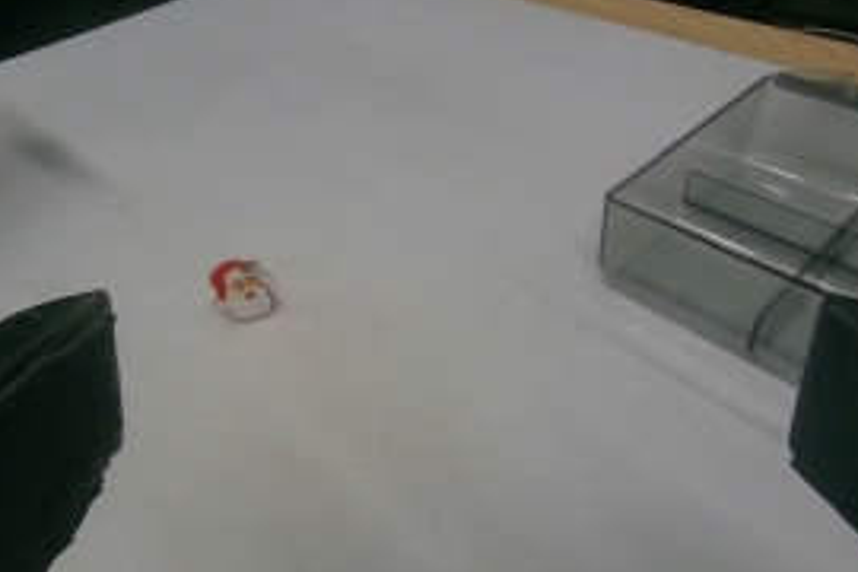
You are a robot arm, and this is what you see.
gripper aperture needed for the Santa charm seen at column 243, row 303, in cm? 2.0 centimetres or so.
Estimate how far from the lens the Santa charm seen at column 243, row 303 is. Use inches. Approximately 10.8 inches.
